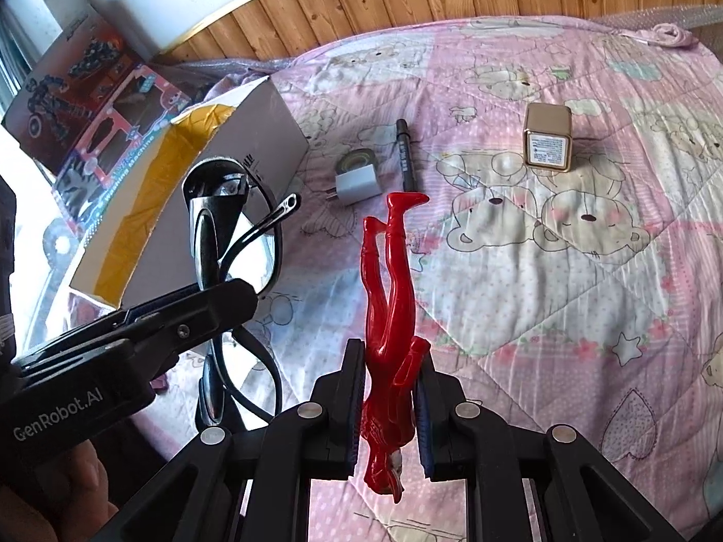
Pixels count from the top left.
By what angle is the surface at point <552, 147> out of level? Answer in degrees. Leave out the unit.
90
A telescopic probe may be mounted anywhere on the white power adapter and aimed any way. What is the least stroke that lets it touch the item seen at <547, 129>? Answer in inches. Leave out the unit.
5.7
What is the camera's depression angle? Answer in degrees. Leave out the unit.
53
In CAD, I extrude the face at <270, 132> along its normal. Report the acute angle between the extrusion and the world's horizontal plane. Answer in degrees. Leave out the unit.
1
